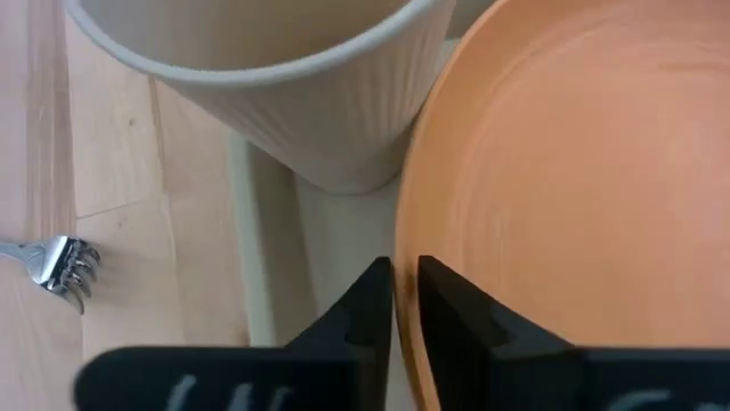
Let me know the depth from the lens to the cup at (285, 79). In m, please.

Along the camera's viewing axis, the cup at (285, 79) is 0.055 meters out.

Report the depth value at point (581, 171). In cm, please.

The depth of point (581, 171) is 14.2 centimeters.

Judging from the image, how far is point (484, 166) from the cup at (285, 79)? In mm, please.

The distance from point (484, 166) to the cup at (285, 79) is 101 millimeters.

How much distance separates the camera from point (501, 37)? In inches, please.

Point (501, 37) has a depth from the camera of 5.0 inches.

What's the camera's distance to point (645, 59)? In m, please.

Point (645, 59) has a depth from the camera of 0.147 meters.

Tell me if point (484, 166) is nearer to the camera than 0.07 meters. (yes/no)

no

